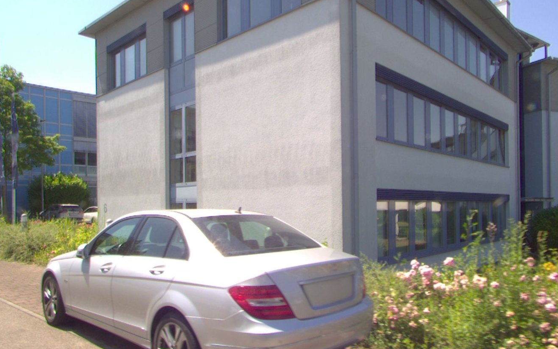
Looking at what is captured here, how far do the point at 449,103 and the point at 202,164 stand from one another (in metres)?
8.83

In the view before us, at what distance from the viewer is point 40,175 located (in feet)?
121

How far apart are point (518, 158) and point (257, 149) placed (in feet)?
50.6

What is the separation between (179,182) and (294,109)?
621cm

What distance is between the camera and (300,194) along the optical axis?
1070 cm

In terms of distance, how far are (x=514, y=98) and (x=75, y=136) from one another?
35.5m

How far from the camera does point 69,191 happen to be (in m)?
34.2

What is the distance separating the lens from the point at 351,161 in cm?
1011

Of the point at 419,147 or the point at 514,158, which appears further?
the point at 514,158

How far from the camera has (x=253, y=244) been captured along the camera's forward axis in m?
3.53

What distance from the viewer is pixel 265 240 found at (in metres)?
3.67

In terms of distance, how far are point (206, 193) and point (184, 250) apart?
9.93 metres

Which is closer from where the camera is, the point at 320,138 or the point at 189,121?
the point at 320,138

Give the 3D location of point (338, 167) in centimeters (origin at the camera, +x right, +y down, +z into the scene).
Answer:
(139, -17, 991)

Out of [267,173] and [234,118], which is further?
[234,118]

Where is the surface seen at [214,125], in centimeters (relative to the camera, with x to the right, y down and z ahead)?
(-203, -147, 1321)

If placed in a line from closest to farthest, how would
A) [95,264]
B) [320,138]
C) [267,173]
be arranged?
1. [95,264]
2. [320,138]
3. [267,173]

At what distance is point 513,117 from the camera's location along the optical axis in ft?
68.1

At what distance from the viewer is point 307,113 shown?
10629 mm

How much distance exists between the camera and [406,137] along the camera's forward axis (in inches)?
505

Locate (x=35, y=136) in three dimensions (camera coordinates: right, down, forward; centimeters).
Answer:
(-1603, -240, 2741)

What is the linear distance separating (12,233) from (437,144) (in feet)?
44.2

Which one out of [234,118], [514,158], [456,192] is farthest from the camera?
[514,158]
